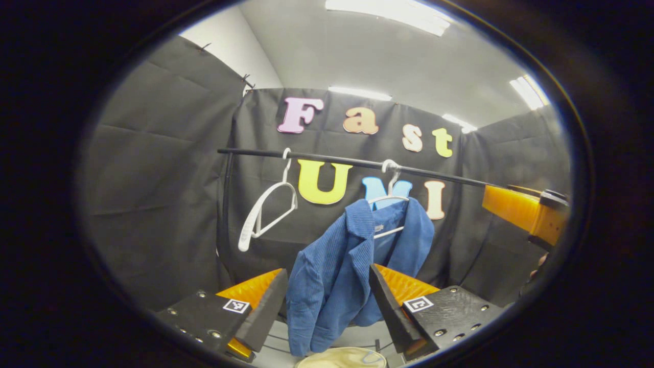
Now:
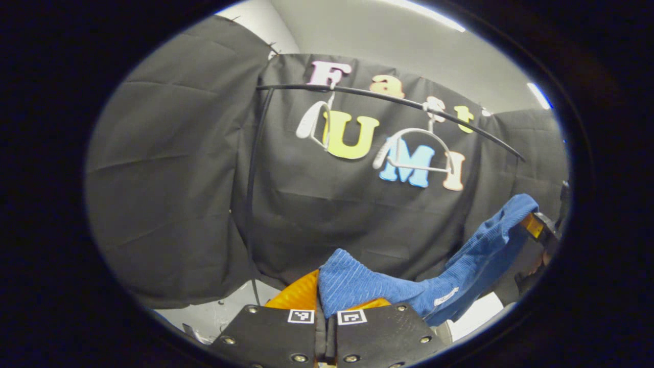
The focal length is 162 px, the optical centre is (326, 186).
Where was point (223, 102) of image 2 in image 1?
[198, 151]
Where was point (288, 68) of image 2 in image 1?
[262, 107]
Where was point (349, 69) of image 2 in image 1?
[322, 105]
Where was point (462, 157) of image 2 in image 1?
[441, 185]
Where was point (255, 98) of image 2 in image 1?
[230, 144]
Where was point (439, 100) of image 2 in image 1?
[416, 127]
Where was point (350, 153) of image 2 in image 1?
[325, 199]
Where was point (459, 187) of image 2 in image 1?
[440, 215]
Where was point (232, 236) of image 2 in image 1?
[222, 277]
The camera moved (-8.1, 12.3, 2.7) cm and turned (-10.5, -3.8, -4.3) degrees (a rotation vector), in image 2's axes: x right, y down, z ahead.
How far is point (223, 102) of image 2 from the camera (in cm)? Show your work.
In image 1: (198, 151)
Lens distortion: too large to triangulate
Depth ≈ 66.1 cm
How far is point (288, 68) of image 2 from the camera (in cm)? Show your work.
In image 1: (262, 107)
Lens distortion: too large to triangulate
Depth ≈ 84.9 cm
